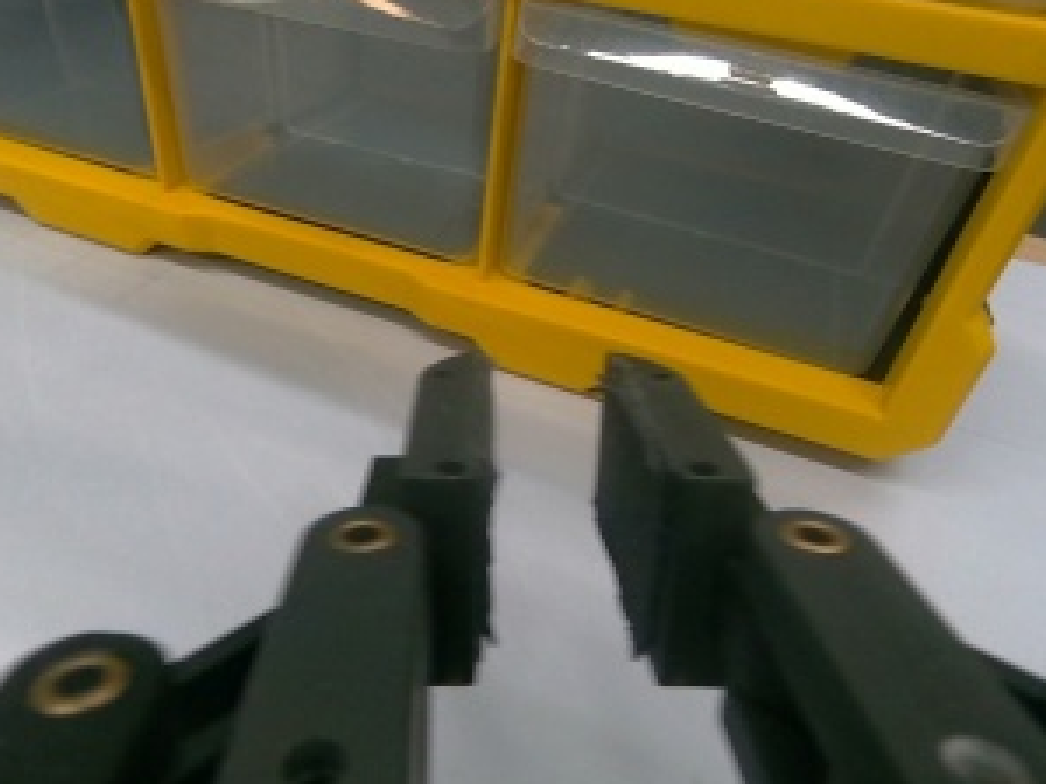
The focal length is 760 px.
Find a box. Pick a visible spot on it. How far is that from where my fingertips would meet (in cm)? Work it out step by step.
Where the fingertips would meet: at (544, 457), depth ≈ 11.2 cm
Box: at (750, 180), depth ≈ 19.3 cm
Ahead = object depth − fingertip depth = 19.3 − 11.2 = 8.1 cm
Right of the fingertips ≈ 5.9 cm
Down from the fingertips ≈ -6.4 cm
Straight-line distance = √(ahead² + right² + down²) = √(8.1² + 5.9² + (-6.4)²) = 11.9 cm
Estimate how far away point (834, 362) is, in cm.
21.1
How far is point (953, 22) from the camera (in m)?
0.153
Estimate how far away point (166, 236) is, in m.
0.264
